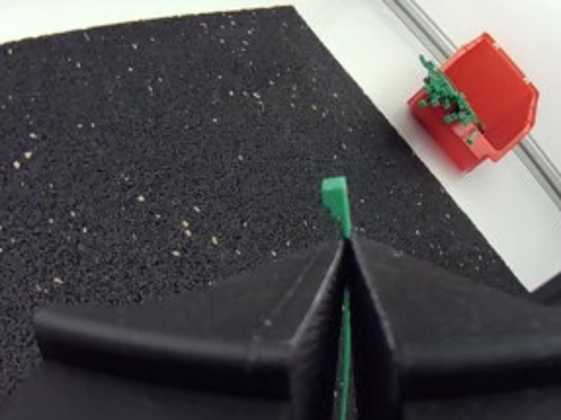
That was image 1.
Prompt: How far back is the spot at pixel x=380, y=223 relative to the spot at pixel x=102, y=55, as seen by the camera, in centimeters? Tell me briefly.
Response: About 8.8 cm further away.

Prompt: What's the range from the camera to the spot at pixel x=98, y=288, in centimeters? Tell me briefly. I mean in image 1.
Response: Looks like 24.4 cm.

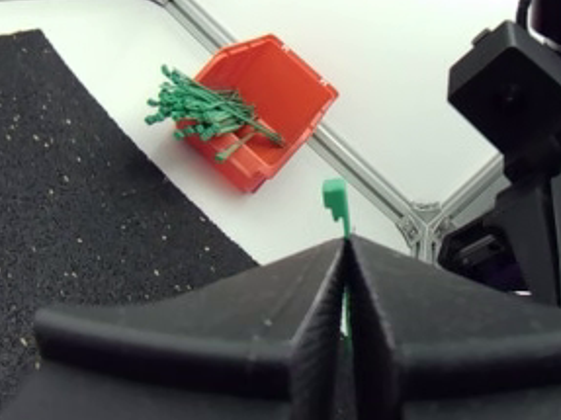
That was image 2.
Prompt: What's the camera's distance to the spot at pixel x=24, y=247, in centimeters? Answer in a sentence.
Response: The camera is 30.0 cm from the spot at pixel x=24, y=247.

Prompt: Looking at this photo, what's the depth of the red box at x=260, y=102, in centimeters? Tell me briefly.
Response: About 67.3 cm.

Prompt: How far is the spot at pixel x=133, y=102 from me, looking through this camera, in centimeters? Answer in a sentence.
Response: It's 52.3 cm away.

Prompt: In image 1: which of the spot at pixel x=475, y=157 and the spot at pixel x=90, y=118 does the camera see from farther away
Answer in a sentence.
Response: That's the spot at pixel x=475, y=157.

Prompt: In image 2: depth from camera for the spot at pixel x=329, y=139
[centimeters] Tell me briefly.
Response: Maybe 76.7 cm.

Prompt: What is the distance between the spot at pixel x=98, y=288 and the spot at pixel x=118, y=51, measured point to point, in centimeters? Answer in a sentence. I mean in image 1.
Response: That's roughly 20.0 cm.

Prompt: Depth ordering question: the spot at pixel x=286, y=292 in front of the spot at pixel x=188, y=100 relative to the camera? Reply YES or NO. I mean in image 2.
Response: YES

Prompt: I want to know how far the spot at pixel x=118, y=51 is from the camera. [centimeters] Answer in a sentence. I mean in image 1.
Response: I'd say 33.7 cm.

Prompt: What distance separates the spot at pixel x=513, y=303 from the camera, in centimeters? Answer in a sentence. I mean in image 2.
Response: That's 5.2 cm.

